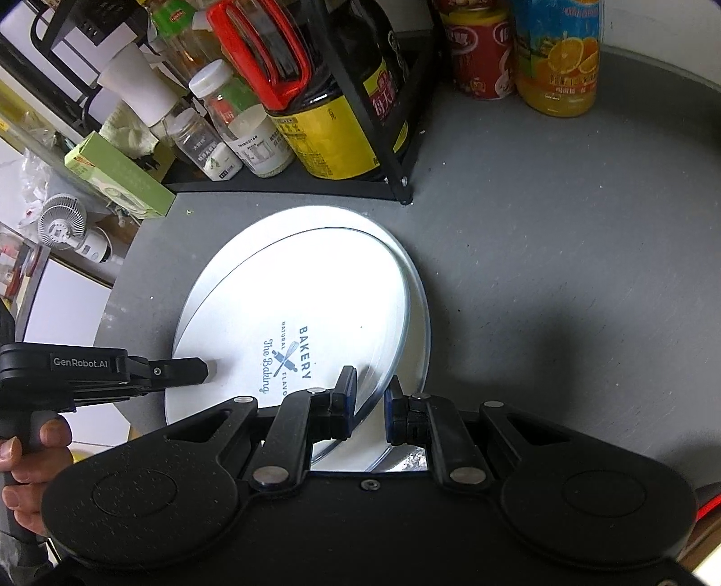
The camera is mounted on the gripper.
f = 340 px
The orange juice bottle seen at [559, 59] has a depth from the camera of 18 centimeters.
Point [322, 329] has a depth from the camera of 18 centimeters.
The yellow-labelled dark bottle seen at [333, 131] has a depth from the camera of 21 centimeters.
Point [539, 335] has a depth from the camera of 20 centimeters.
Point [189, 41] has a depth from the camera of 21 centimeters.
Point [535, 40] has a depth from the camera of 18 centimeters.
